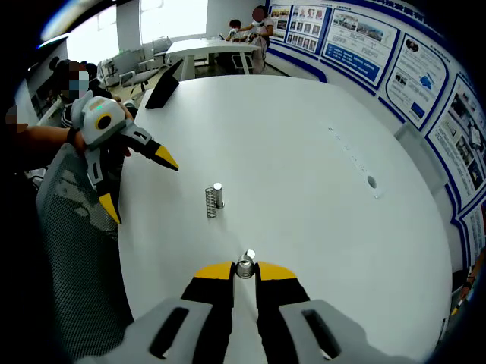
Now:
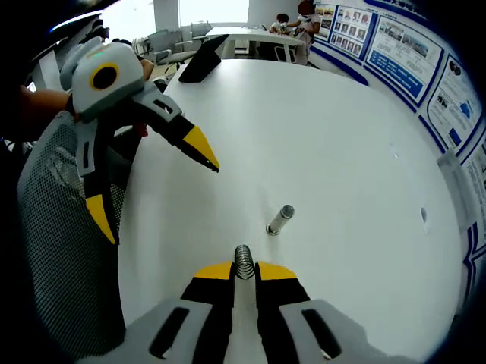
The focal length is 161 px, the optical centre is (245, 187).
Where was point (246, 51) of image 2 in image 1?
[206, 62]
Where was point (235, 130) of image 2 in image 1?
[192, 142]
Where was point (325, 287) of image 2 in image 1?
[271, 242]
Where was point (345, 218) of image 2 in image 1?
[280, 190]
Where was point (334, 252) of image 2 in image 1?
[274, 215]
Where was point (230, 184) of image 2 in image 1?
[191, 180]
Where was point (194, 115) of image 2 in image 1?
[160, 136]
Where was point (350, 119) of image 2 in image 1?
[290, 115]
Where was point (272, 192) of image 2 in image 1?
[220, 180]
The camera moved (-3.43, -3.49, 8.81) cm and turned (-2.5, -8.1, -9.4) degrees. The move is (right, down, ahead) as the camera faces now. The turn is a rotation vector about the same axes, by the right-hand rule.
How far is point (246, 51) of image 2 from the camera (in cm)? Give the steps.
In image 1: (206, 62)
Lens distortion: too large to triangulate
Depth by eye ≈ 260.8 cm
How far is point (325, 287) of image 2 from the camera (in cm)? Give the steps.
In image 1: (271, 242)
Lens distortion: too large to triangulate
Depth by eye ≈ 14.4 cm
